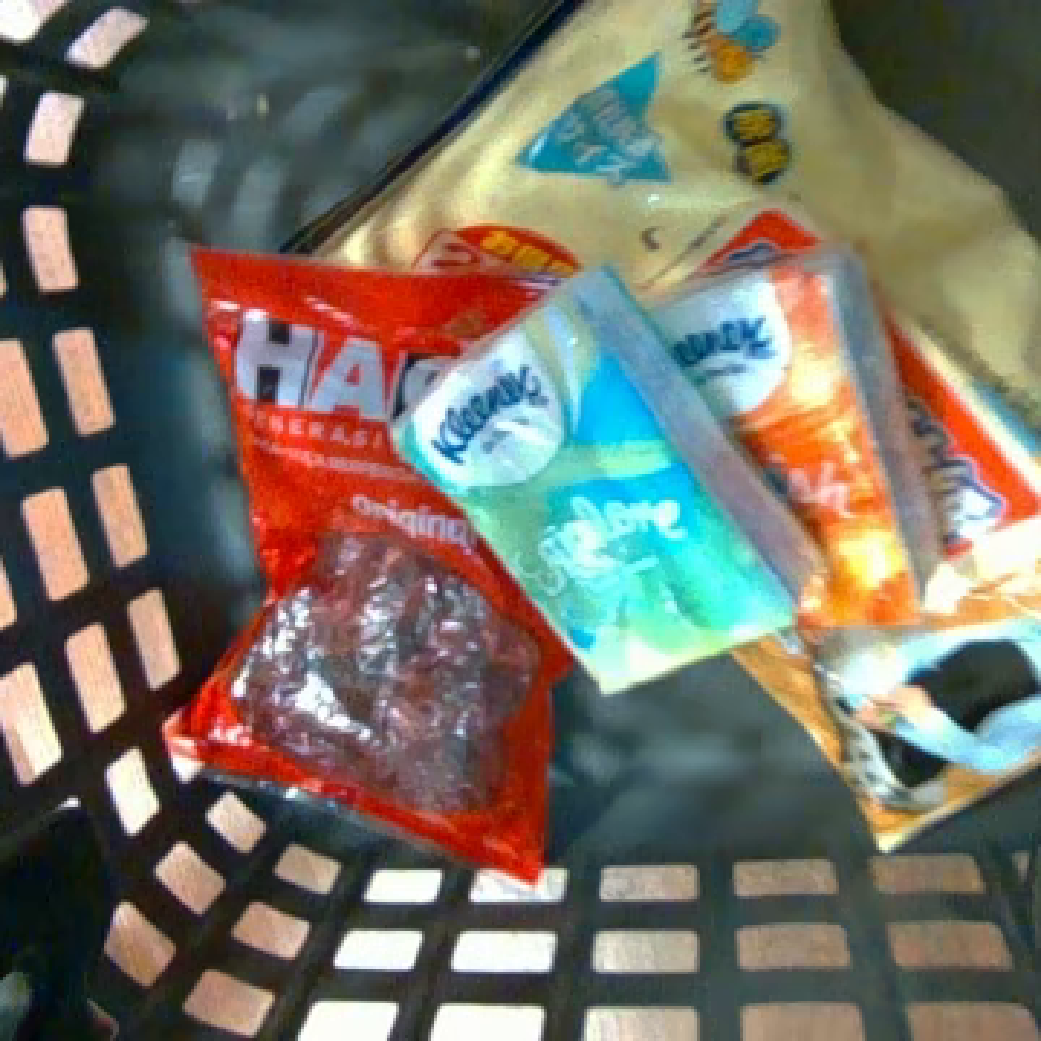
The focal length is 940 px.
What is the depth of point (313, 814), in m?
0.275
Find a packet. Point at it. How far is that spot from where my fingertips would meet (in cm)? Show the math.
Where the fingertips would meet: at (565, 854), depth ≈ 9.5 cm
Packet: at (562, 435), depth ≈ 17.5 cm
Ahead = object depth − fingertip depth = 17.5 − 9.5 = 8.0 cm
Right of the fingertips ≈ -0.1 cm
Down from the fingertips ≈ -5.0 cm
Total distance = √(ahead² + right² + down²) = √(8.0² + (-0.1)² + (-5.0)²) = 9.4 cm
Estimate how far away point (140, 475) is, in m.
0.248
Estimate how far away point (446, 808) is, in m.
0.238
